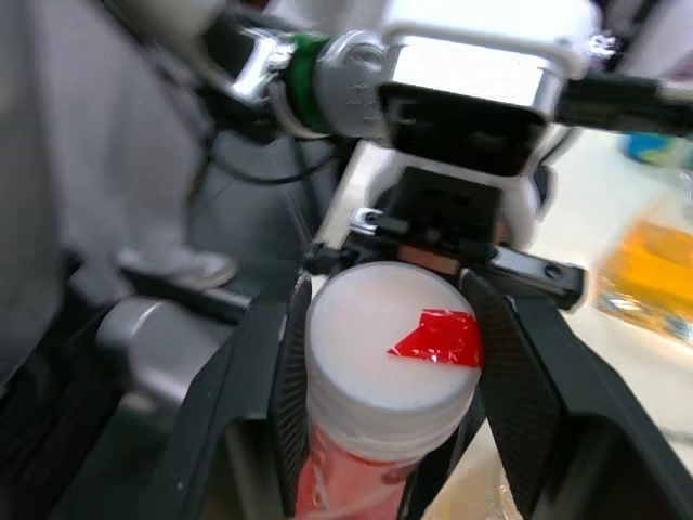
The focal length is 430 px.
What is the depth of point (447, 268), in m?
0.125
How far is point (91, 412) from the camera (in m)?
0.378
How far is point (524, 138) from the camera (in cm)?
9.9
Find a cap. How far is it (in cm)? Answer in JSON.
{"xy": [391, 352], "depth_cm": 8.3}
